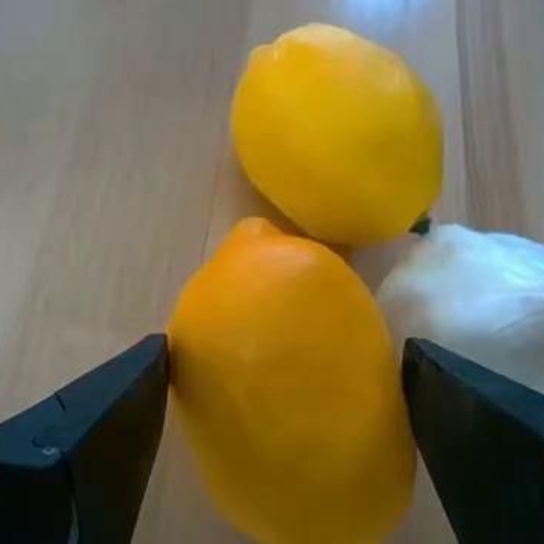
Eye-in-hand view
### Looking from the camera, where would a wedge on the yellow lemon seen at (343, 129) stop it from drifting sideways into the garlic bulb seen at (511, 302), left or right?
right

### The orange lemon seen at (292, 377) is not as close as the garlic bulb seen at (511, 302) to which side edge of the photo, left or right?
right

